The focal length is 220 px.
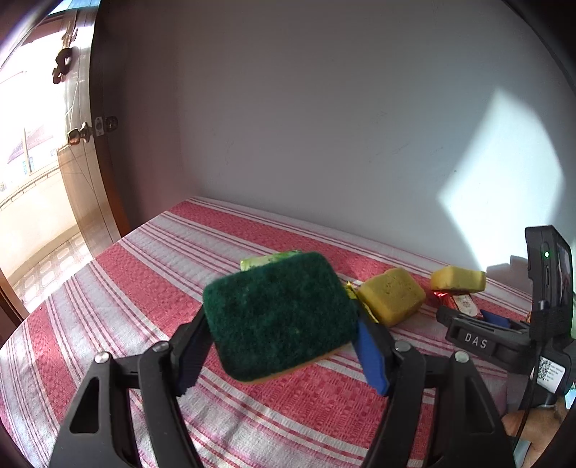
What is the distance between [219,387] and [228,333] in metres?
0.095

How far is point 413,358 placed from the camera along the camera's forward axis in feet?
0.206

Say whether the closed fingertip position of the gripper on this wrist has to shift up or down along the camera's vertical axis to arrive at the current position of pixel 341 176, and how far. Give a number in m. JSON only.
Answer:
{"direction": "up", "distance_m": 0.138}

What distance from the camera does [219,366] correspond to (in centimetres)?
15.8

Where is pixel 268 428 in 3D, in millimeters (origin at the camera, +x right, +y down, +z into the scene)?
(-10, 129, 117)

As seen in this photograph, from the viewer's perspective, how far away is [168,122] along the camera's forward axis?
15.64 inches

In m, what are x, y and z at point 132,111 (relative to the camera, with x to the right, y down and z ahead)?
(-0.428, -0.389, 0.430)

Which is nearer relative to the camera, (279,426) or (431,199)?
(279,426)

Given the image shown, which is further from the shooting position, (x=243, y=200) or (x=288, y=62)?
(x=243, y=200)

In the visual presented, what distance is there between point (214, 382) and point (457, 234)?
1.168 feet

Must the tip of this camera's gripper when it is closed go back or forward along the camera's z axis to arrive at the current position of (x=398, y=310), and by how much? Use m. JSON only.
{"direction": "forward", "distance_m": 0.049}

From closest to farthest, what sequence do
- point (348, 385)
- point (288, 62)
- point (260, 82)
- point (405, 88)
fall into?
point (348, 385), point (405, 88), point (288, 62), point (260, 82)

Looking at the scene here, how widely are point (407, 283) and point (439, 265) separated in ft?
0.388

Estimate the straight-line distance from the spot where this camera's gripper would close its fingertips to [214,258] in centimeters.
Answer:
16.7

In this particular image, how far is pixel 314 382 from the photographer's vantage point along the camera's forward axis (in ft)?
0.489

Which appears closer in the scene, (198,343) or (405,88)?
(198,343)

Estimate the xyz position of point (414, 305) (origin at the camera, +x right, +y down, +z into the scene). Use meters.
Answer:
(0.133, 0.059, 0.186)

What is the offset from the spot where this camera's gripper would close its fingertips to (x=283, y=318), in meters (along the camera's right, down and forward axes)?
(0.001, -0.004, -0.039)

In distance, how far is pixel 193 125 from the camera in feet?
1.228

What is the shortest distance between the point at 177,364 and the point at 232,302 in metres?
0.038

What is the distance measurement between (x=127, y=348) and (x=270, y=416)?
145 mm

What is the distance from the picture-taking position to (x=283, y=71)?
25.1cm

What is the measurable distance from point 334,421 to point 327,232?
0.261 meters

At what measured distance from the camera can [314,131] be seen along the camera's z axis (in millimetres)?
286

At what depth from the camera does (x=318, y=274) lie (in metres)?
0.105

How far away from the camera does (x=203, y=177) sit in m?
0.433

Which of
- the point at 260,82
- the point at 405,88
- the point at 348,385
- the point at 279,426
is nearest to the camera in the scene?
the point at 279,426
